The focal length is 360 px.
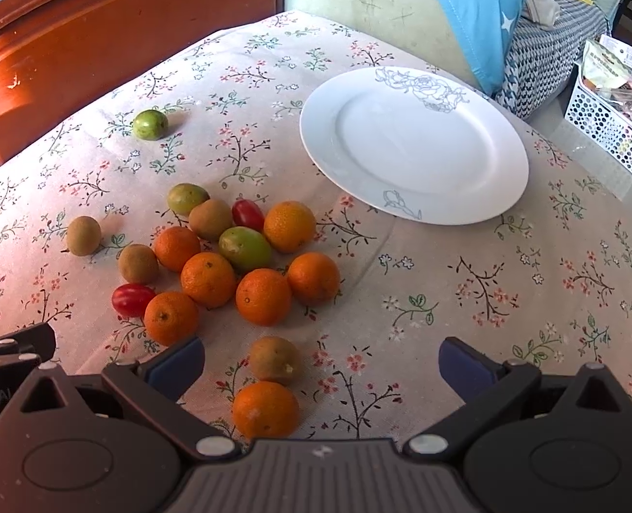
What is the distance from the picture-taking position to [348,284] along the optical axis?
0.745ft

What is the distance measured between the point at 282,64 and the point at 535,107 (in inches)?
25.73

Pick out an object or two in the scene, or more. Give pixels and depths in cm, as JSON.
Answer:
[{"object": "white plate", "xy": [414, 145], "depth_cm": 29.1}, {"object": "white basket", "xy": [613, 127], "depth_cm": 80.7}, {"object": "brown fruit", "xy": [275, 359], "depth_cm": 17.4}, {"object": "floral tablecloth", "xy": [472, 297], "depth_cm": 22.6}]

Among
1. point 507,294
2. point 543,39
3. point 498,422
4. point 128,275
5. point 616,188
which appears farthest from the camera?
point 616,188

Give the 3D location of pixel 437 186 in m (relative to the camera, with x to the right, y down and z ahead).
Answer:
(0.094, -0.055, 0.267)

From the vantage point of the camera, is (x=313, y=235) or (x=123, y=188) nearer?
(x=313, y=235)

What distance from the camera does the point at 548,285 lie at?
9.14 inches

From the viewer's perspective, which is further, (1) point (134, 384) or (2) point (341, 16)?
(2) point (341, 16)

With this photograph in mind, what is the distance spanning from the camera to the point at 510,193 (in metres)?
0.255

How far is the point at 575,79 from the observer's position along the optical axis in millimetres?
907

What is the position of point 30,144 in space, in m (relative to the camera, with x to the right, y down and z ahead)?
(-0.325, -0.126, 0.302)

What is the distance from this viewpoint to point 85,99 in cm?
32.6

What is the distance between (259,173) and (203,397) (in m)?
0.170

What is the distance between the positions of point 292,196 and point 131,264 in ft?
0.407

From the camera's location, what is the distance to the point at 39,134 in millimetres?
304

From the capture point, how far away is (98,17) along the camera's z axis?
0.883ft

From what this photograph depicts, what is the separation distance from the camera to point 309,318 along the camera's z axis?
0.212 meters

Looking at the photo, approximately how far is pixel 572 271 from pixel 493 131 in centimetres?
14.9
